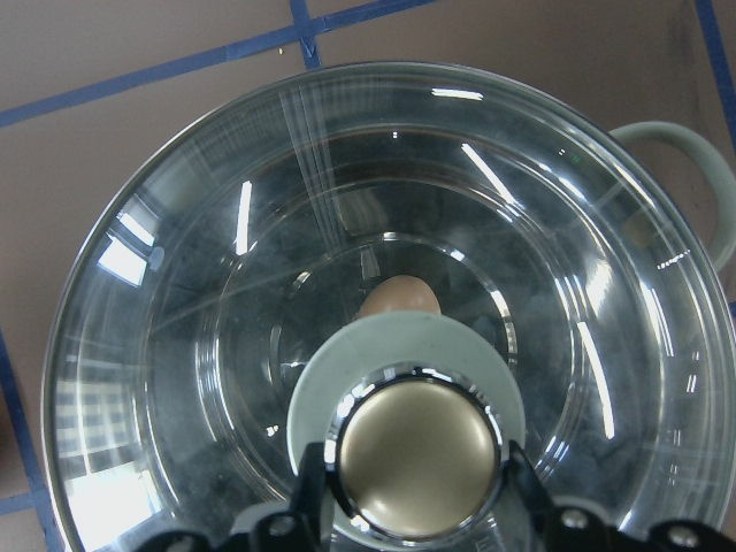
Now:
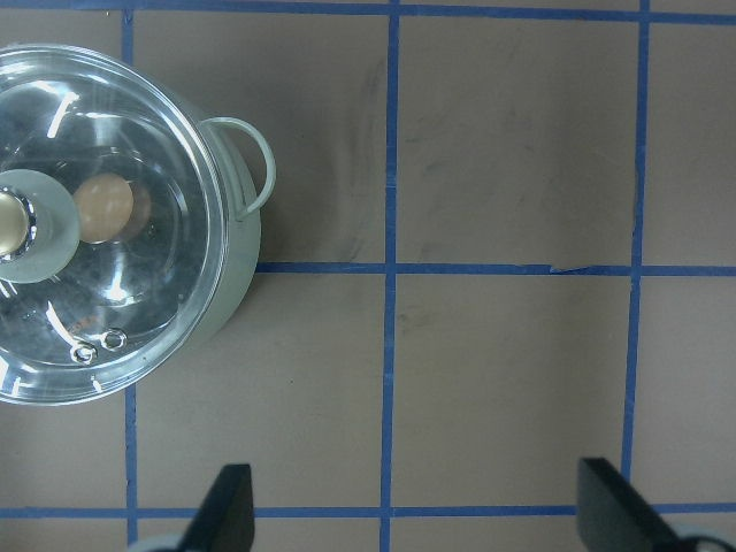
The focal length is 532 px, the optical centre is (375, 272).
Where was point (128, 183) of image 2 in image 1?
[425, 279]
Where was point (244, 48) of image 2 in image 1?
[486, 41]
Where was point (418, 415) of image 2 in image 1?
out of view
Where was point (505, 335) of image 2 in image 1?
out of view
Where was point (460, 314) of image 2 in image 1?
out of view
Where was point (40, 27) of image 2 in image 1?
[194, 95]
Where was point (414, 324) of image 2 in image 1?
out of view
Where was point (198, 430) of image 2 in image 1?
out of view
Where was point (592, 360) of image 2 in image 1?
out of view
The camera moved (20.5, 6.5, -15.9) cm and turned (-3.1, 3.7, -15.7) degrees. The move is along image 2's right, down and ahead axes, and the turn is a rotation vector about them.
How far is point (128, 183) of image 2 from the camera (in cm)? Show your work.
In image 1: (425, 279)
Lens distortion: small
Corrected for the turn = (425, 279) rotated by (3.1, -3.7, 15.7) degrees = (391, 259)
Shift in x = 391 - 128 = 263 px
Pixels from centre = 391 - 375 = 16 px
Depth = (focal length * move right - pixels from centre * move ahead) / shift = (532 * 20.5 - 16 * (-15.9)) / 263 = (10906 - (-254.4)) / 263 = 11160.4 / 263 = 42.4 cm
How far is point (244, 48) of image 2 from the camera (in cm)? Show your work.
In image 1: (486, 41)
Lens distortion: small
Corrected for the turn = (486, 41) rotated by (3.1, -3.7, 15.7) degrees = (516, 45)
Shift in x = 516 - 244 = 272 px
Pixels from centre = 516 - 375 = 141 px
Depth = (focal length * move right - pixels from centre * move ahead) / shift = (532 * 20.5 - 141 * (-15.9)) / 272 = (10906 - (-2241.9)) / 272 = 13147.9 / 272 = 48.3 cm
